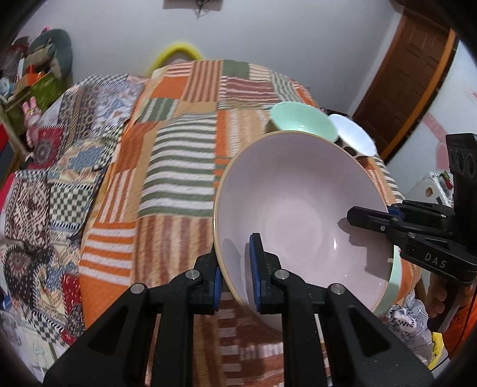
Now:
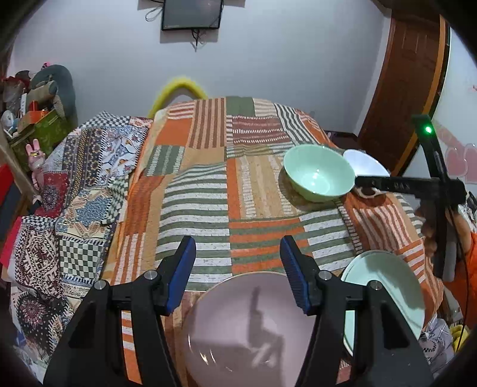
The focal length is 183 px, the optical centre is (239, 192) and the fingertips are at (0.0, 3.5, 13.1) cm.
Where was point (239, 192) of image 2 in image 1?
[226, 135]
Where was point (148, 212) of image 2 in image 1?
[140, 150]
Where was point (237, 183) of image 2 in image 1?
[225, 128]
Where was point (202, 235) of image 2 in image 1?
[188, 167]
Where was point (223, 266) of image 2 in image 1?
[206, 195]
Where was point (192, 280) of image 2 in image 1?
[176, 205]
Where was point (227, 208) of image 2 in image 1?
[214, 147]
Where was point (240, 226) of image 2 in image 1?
[225, 162]
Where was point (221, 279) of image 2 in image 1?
[204, 206]
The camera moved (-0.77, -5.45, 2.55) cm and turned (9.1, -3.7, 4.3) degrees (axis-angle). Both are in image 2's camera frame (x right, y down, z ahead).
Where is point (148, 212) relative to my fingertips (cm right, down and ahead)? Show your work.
In image 1: (140, 150)
Lens distortion: too large to triangulate
Estimated depth ≈ 32.1 cm
Right of the camera ≈ -17.4 cm
Down from the camera ≈ 3.8 cm
From the fingertips = (right, down, depth) − fingertips = (-17.4, 3.8, 32.1) − (0.0, 3.5, 13.1) = (-17.4, 0.3, 19.0) cm
Between the fingers? no
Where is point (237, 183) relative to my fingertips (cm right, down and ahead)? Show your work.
In image 1: (225, 128)
Lens distortion: too large to triangulate
Estimated depth ≈ 34.8 cm
Right of the camera = (x − centre x) × depth ÷ focal length = (237 − 239) × 34.8 ÷ 183 = -0.4 cm
Down from the camera = (y − centre y) × depth ÷ focal length = (183 − 192) × 34.8 ÷ 183 = -1.7 cm
From the fingertips = (right, down, depth) − fingertips = (-0.4, -1.7, 34.8) − (0.0, 3.5, 13.1) = (-0.4, -5.2, 21.7) cm
Between the fingers? no
